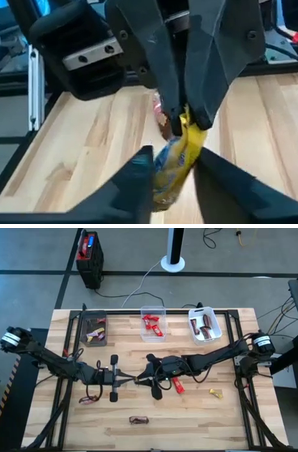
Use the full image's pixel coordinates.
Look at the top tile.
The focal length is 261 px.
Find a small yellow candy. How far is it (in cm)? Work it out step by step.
Position in the image: (176, 157)
Endpoints: (159, 153), (190, 169)
Size in the image = √((190 − 159)² + (169 − 153)²) = 35 px
True size ≈ 1.2 cm
Depth = focal length × true size / size in the image = 261 × 1.2 / 35 = 8.9 cm
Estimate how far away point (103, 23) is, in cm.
16.8
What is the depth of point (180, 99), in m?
0.092
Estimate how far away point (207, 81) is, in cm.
9.5
